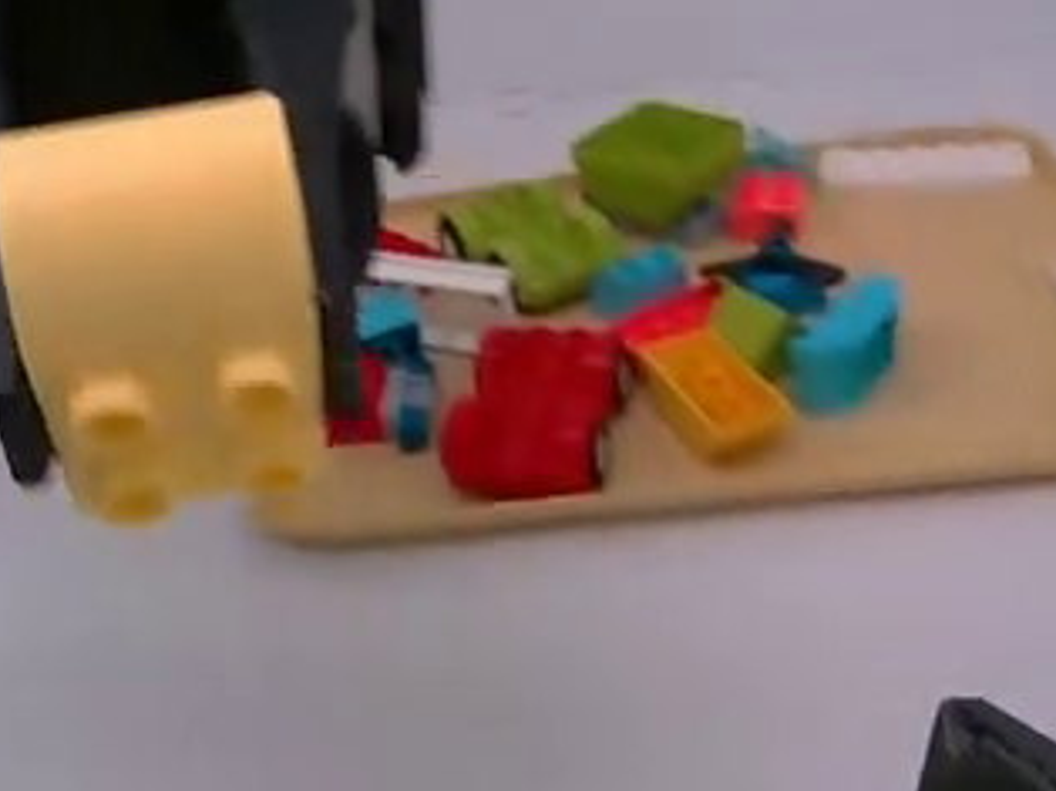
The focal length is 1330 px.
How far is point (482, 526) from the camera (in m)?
0.495
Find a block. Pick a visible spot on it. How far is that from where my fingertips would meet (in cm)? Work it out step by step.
Where the fingertips would meet: at (346, 785), depth ≈ 9.5 cm
Block: at (153, 281), depth ≈ 13.4 cm
Forward = object depth − fingertip depth = 13.4 − 9.5 = 3.9 cm
Right of the fingertips ≈ -1.9 cm
Down from the fingertips ≈ -3.7 cm
Straight-line distance = √(forward² + right² + down²) = √(3.9² + (-1.9)² + (-3.7)²) = 5.7 cm
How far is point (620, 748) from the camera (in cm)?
40.5
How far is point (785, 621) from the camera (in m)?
0.435
